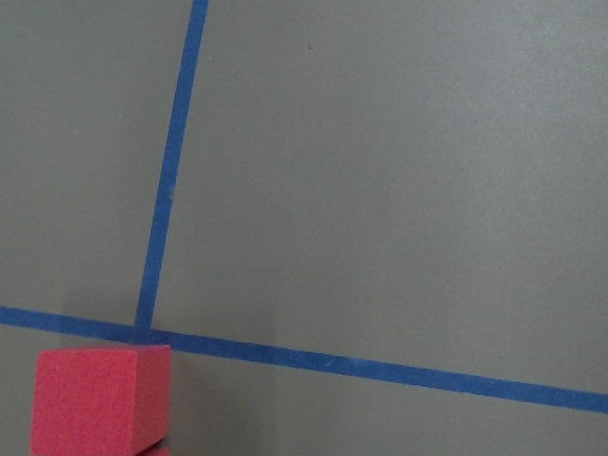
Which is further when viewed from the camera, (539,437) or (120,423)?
(539,437)

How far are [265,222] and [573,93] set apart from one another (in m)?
0.197

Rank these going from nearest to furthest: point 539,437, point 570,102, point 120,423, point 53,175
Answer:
point 120,423 → point 539,437 → point 570,102 → point 53,175

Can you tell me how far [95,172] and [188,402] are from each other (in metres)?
0.148

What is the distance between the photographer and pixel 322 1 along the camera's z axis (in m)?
0.345

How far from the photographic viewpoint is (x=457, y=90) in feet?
1.068

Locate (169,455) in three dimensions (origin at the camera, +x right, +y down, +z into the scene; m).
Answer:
(-0.074, 0.126, 0.310)

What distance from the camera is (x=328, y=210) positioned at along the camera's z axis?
32.2 centimetres

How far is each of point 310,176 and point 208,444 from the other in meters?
0.161

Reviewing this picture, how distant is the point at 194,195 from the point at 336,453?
0.549 ft

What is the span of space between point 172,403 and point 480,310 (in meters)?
0.180

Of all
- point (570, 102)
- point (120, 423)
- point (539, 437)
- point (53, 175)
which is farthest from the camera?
point (53, 175)

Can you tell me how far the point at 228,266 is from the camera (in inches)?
12.74

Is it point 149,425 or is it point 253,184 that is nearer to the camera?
point 149,425

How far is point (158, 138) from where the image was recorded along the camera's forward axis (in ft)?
1.120

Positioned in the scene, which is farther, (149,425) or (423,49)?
(423,49)

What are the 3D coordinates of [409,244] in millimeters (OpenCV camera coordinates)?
(61, 10, 314)

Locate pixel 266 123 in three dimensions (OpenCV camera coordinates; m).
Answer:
(-0.023, -0.063, 0.335)

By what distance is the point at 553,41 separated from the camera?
32.4 cm

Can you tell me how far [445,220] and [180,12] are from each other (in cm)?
21.2

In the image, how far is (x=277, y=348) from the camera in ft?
1.027

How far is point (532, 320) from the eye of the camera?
0.300 m

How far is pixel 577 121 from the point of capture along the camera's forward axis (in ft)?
1.032
